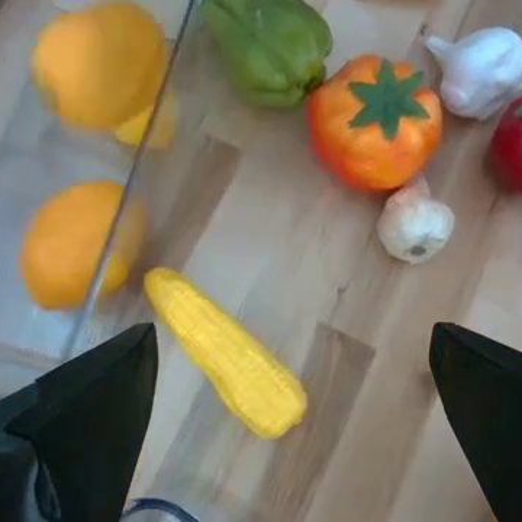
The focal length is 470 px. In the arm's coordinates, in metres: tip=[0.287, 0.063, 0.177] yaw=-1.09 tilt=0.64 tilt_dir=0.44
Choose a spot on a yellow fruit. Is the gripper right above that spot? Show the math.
Yellow fruit: at (99, 60)
Where the gripper would land: (263, 383)
Error right in the picture ≈ -0.083 m
Error up in the picture ≈ 0.152 m
Picture right, in the arm's axes = (cos(yaw), sin(yaw)) = (cos(-1.09), sin(-1.09)) = (0.462, -0.887)
Picture up, in the arm's axes = (-sin(yaw), cos(yaw)) = (0.887, 0.462)
Move = error right × picture right + error up × picture up = -0.083 × (0.462, -0.887) + 0.152 × (0.887, 0.462) = (0.096, 0.144) m
New position = tip + move = (0.287, 0.063) + (0.096, 0.144) = (0.383, 0.207) m
Length of the move = √(0.096² + 0.144²) = 0.173 m
Lined up (within 0.02 m)? 0.173 ≥ 0.02, so no
